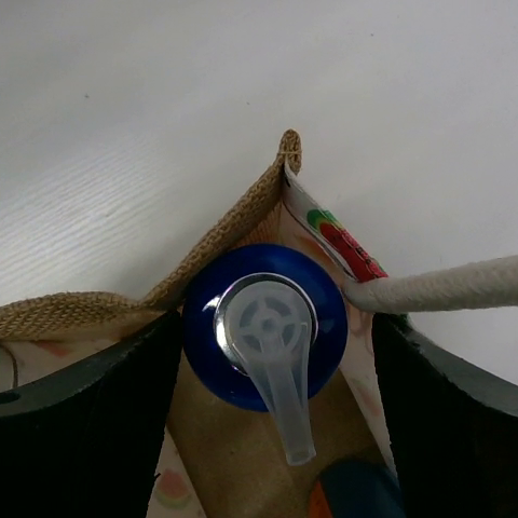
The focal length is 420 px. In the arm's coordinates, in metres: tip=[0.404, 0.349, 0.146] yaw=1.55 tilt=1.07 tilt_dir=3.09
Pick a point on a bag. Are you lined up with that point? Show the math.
Bag: at (232, 221)
Where the gripper would land if it went straight down: (275, 319)
Error right in the picture: about -0.015 m
Error up in the picture: about 0.027 m
Picture right, in the arm's axes = (cos(yaw), sin(yaw)) = (cos(1.55), sin(1.55)) = (0.021, 1.000)
Picture up, in the arm's axes = (-sin(yaw), cos(yaw)) = (-1.000, 0.021)
Move = error right * picture right + error up * picture up = -0.015 * (0.021, 1.000) + 0.027 * (-1.000, 0.021) = (-0.027, -0.014) m
New position = tip + move = (0.404, 0.349) + (-0.027, -0.014) = (0.377, 0.335) m
Distance to move = sqrt((-0.027)^2 + (-0.014)^2) = 0.030 m
Lined up (within 0.02 m)? 0.030 >= 0.02, so no
